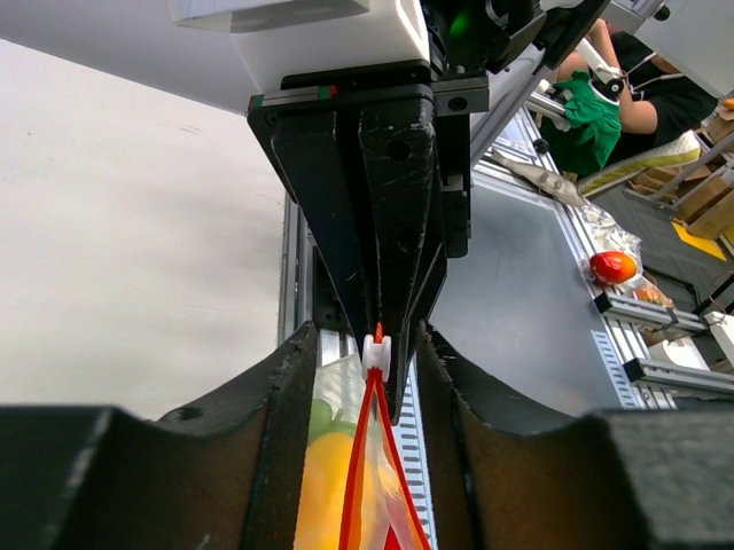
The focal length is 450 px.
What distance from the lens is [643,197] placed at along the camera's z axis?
3.578 metres

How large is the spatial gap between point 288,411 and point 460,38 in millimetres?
228

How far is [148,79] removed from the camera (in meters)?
0.614

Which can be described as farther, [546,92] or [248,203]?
[546,92]

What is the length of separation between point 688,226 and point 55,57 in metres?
4.293

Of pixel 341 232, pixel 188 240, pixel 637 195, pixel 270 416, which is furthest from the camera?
pixel 637 195

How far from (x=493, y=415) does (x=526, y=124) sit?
1.173 m

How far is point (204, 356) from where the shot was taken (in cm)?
41.3

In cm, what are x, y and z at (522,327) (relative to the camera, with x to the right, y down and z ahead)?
(21.4, 6.9, 63.2)

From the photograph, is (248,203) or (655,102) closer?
(248,203)

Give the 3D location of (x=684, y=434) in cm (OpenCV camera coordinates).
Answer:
(2.3, 1.2, 3.3)

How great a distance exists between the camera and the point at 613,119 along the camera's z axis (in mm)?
1253

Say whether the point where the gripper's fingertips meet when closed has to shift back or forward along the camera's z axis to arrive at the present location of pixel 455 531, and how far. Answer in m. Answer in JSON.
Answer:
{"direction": "back", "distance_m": 0.069}

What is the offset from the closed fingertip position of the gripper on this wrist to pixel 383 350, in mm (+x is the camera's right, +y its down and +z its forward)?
(7, 10, 24)

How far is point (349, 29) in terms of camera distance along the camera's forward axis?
134 millimetres

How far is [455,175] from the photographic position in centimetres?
18.0

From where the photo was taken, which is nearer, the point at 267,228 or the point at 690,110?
the point at 267,228

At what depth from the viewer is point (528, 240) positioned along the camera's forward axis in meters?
0.777

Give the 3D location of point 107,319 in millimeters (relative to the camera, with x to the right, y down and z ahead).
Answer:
(-234, 36, 395)

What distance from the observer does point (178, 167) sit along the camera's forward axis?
53.6cm

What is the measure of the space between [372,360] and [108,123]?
0.524 metres

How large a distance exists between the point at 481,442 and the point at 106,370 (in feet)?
1.285

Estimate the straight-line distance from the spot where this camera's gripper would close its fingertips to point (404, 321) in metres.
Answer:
0.032

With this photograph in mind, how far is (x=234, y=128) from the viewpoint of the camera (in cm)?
62.3

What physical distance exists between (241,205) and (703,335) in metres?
0.850

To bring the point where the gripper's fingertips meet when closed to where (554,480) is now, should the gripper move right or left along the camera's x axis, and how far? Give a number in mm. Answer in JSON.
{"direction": "right", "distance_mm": 21}

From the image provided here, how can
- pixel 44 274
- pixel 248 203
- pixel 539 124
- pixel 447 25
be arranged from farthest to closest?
pixel 539 124 → pixel 248 203 → pixel 44 274 → pixel 447 25
